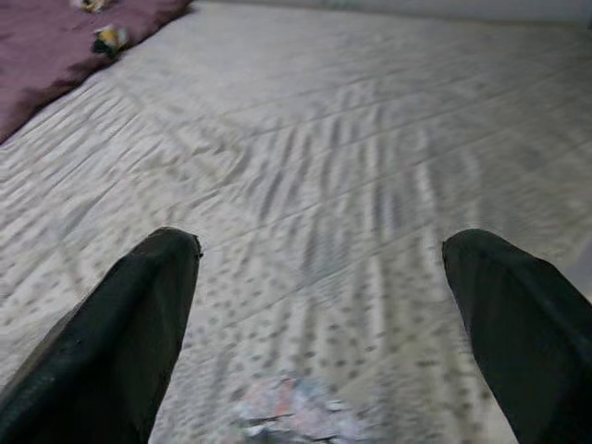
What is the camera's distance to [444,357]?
0.322 meters

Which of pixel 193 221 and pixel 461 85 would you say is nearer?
pixel 193 221

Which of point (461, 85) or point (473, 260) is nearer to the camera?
point (473, 260)

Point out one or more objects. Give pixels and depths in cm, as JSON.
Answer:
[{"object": "scrap", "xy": [294, 413], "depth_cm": 26.3}]

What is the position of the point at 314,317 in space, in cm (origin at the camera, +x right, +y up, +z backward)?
(1.9, -9.0, -35.0)

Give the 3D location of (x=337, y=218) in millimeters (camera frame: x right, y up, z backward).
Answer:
(51, 3, -454)

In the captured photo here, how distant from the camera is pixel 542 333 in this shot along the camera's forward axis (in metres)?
0.065

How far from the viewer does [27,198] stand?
47.8cm

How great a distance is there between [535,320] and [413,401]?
26.3 cm

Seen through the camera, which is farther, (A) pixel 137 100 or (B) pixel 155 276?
(A) pixel 137 100

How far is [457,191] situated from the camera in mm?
502

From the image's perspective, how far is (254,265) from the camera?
1.299 ft

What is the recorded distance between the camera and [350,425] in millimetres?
259

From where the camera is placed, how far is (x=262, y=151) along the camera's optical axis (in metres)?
0.566

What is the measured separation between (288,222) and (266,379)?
0.627ft

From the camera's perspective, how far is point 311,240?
425 millimetres

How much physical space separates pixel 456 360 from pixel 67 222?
1.452 ft

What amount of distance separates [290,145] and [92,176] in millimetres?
285
